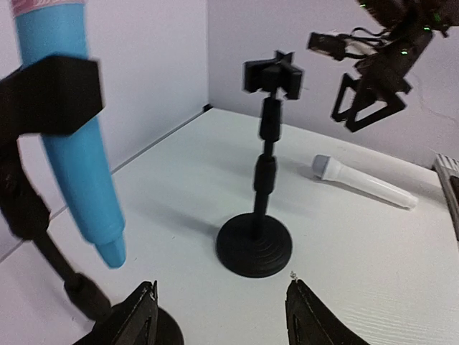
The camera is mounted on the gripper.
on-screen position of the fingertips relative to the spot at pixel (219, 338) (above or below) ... Above
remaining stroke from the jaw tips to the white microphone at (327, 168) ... 32.3 cm
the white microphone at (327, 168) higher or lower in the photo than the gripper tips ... Higher
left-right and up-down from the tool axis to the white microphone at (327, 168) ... Right by 19.3 cm / down by 9.4 cm
